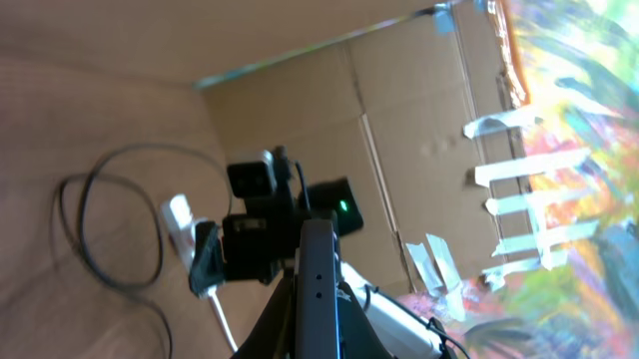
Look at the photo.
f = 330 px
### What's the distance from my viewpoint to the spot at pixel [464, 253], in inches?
about 40.2 inches

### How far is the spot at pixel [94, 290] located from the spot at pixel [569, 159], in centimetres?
about 117.3 centimetres

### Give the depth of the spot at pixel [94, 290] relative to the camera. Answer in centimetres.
about 41.9 centimetres

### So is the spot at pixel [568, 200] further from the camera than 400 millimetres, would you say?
yes

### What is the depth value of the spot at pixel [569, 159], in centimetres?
about 94.5 centimetres

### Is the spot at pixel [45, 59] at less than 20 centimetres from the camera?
no

